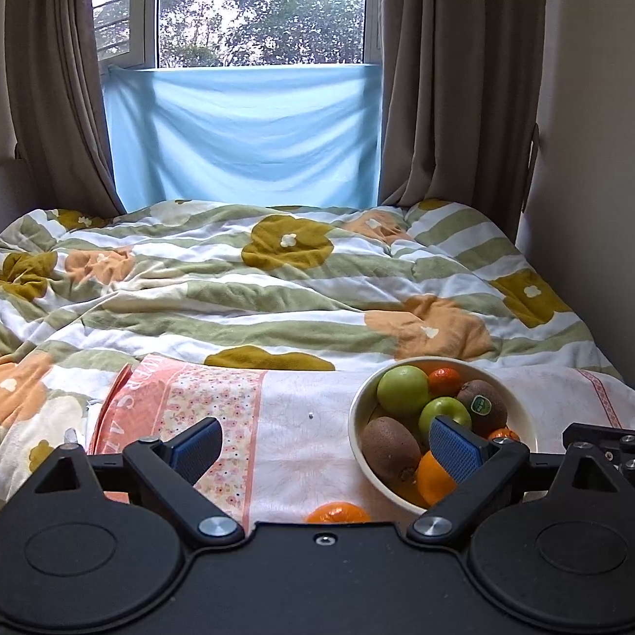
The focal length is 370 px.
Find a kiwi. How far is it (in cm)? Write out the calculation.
Position in the image: (389, 448)
Endpoints: (370, 467), (412, 435)
Apparent size = √((412 - 370)² + (467 - 435)²) = 53 px
Real size ≈ 4.7 cm
Distance = focal length · real size / apparent size = 370 · 4.7 / 53 = 32.8 cm
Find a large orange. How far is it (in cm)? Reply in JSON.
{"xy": [332, 512], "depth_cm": 25.6}
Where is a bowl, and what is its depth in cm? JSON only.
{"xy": [365, 402], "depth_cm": 36.5}
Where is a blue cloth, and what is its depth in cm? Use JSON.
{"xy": [256, 135], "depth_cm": 130.2}
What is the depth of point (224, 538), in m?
0.058
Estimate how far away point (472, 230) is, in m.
1.062
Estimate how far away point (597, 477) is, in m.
0.072
